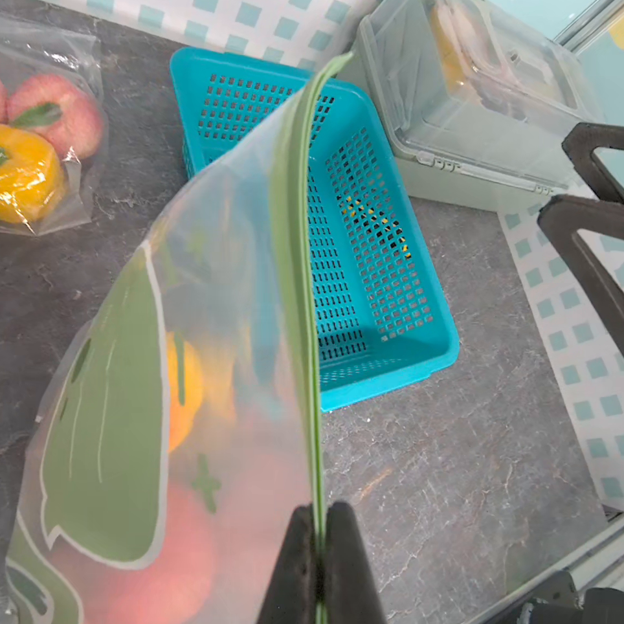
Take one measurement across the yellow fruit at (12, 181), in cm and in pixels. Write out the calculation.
Actual size ≈ 7.1 cm
Opposite edges: (2, 219), (26, 131)
Size in the image = √((26 − 2)² + (219 − 131)²) = 91 px
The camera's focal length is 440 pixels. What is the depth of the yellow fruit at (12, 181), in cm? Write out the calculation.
Depth = focal length × actual size / size in the image = 440 × 7.1 / 91 = 34.3 cm
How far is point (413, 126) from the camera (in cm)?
55.1
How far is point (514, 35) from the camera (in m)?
0.622
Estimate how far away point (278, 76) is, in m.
0.487
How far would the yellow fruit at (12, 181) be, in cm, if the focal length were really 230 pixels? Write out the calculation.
Depth = focal length × actual size / size in the image = 230 × 7.1 / 91 = 17.9 cm
